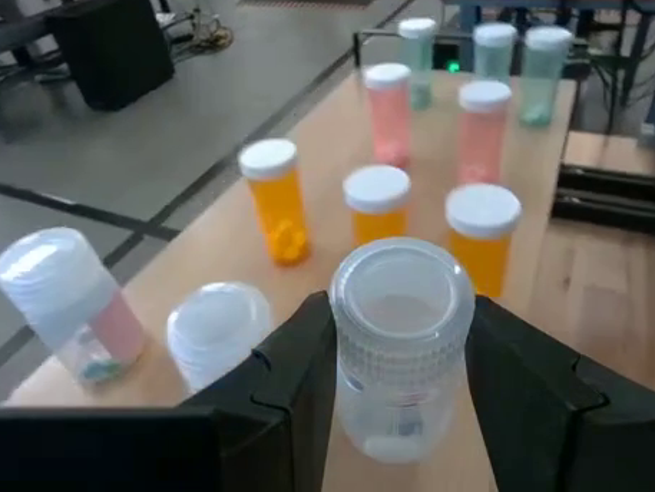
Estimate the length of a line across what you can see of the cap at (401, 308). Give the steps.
Physical span ≈ 3.3 cm
Opposite edges: (401, 238), (401, 386)
Apparent span = 386 - 238 = 148 px
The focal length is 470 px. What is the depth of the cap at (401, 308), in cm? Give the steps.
Depth = focal length · physical span / apparent span = 470 · 3.3 / 148 = 10.5 cm
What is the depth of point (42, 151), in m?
2.618
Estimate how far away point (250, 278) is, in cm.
24.7
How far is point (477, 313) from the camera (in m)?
0.095
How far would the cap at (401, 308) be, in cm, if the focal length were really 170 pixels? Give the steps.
Depth = focal length · physical span / apparent span = 170 · 3.3 / 148 = 3.8 cm
